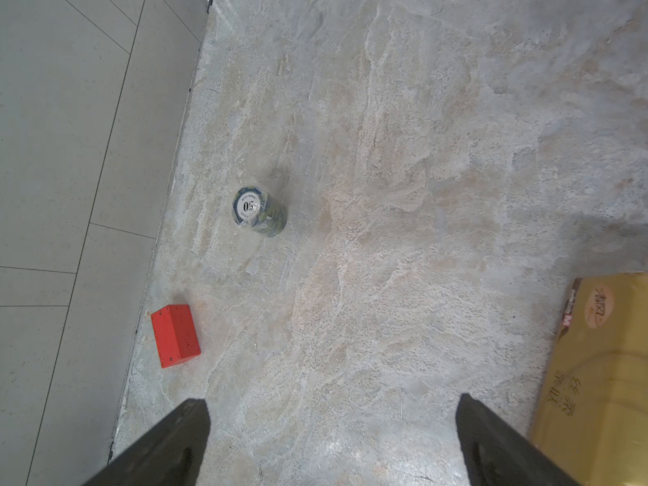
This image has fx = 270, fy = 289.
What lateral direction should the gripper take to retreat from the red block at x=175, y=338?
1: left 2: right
2
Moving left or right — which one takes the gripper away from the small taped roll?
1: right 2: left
1
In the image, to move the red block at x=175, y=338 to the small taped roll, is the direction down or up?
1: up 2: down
1
